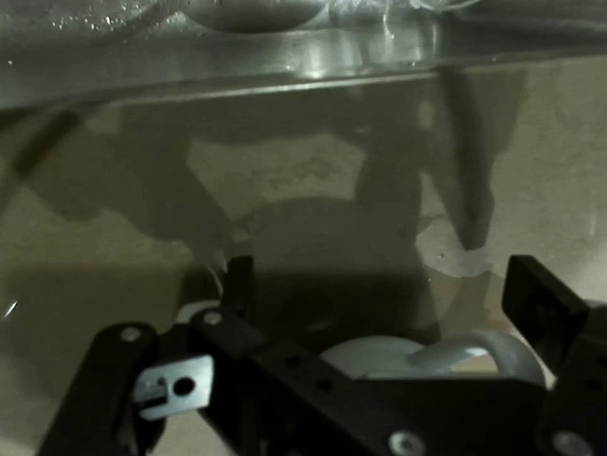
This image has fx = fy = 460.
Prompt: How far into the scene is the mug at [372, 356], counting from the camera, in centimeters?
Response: approx. 17.1 cm

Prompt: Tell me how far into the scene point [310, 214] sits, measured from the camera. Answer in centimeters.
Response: approx. 15.7 cm

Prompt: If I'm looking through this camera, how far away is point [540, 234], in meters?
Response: approx. 0.176 m

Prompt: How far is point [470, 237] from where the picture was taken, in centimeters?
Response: approx. 17.2 cm

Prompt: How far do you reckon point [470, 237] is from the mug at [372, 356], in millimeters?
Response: approx. 57 mm

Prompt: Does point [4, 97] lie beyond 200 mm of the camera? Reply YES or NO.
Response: YES

